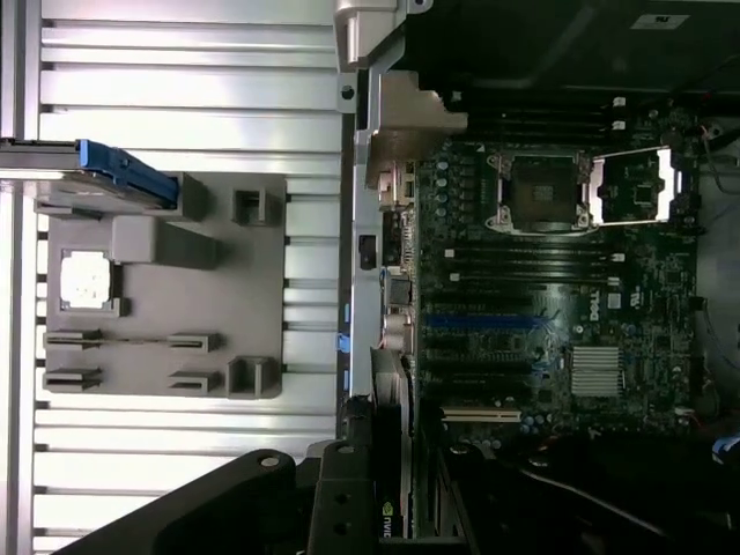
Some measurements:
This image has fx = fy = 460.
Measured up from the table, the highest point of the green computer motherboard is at 6.2 cm.
